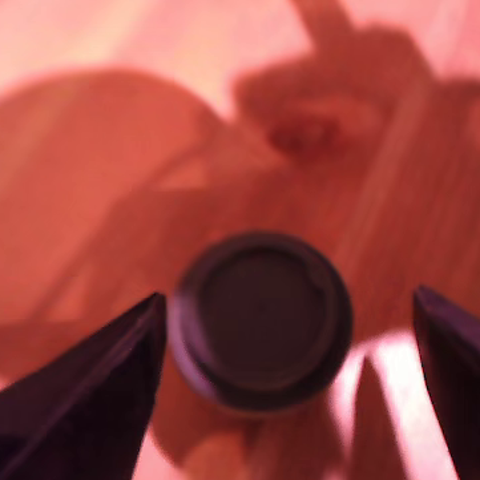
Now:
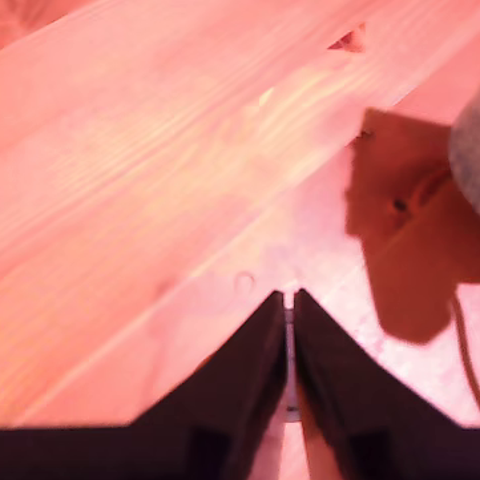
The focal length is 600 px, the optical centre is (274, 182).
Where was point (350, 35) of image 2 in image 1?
out of view
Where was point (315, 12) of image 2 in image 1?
out of view
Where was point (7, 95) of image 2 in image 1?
out of view
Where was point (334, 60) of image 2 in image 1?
out of view
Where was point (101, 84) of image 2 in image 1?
out of view
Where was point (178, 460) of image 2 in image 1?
on the gripper
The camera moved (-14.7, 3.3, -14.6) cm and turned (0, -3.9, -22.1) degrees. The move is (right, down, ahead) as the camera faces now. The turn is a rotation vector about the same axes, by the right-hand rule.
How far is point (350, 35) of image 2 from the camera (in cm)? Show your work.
In image 1: out of view, so can't triangulate
Depth ≈ 32.9 cm
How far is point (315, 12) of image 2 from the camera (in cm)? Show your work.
In image 1: out of view, so can't triangulate
Depth ≈ 33.2 cm
